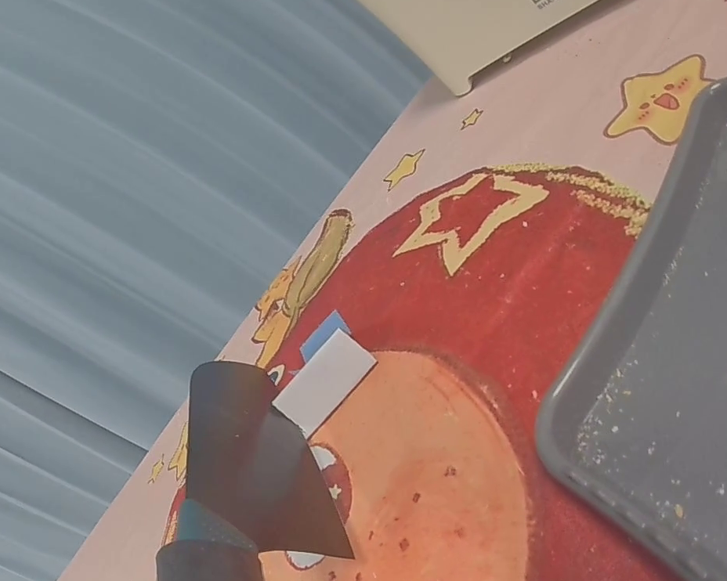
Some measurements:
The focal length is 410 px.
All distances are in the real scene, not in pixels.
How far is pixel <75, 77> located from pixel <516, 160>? 84.8 cm
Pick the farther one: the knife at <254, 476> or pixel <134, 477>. pixel <134, 477>
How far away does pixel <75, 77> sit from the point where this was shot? 66.9 cm
